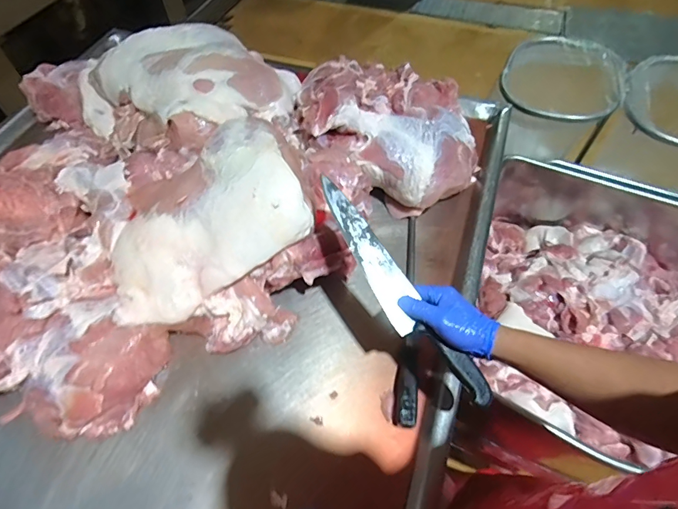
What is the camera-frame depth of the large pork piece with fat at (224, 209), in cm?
68.0
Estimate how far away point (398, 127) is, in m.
0.772
